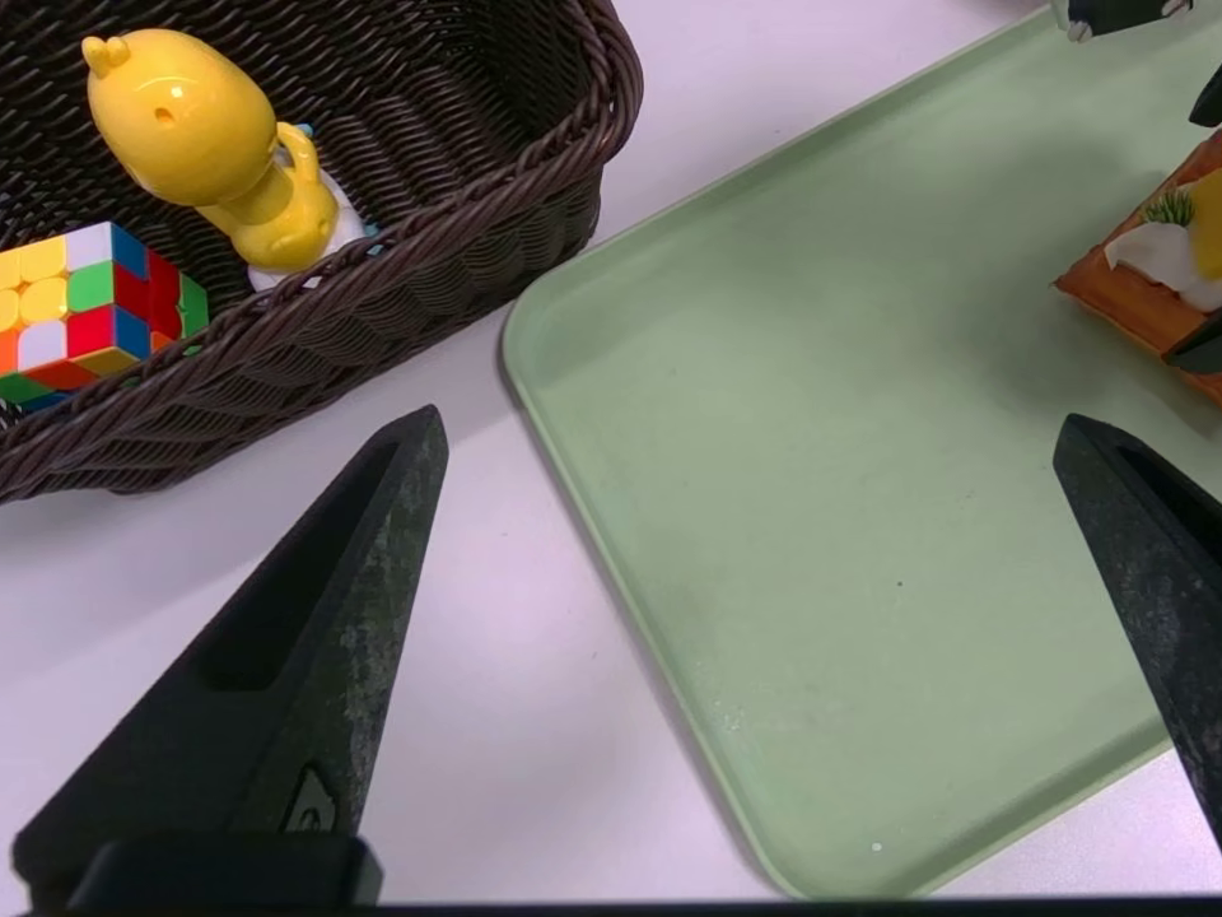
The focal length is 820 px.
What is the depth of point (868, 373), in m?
0.324
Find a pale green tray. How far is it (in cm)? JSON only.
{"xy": [807, 364], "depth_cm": 32.9}
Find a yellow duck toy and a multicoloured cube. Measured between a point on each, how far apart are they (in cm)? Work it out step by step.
Yellow duck toy: at (190, 129), depth ≈ 25.6 cm
Multicoloured cube: at (83, 301), depth ≈ 29.7 cm
Gap across the image ≈ 7.9 cm
Depth gap = 29.7 − 25.6 = 4.1 cm
Distance = √(gap across the image² + depth gap²) = √(7.9² + 4.1²) = 8.9 cm
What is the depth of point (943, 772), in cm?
27.2
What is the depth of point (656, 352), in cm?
34.2
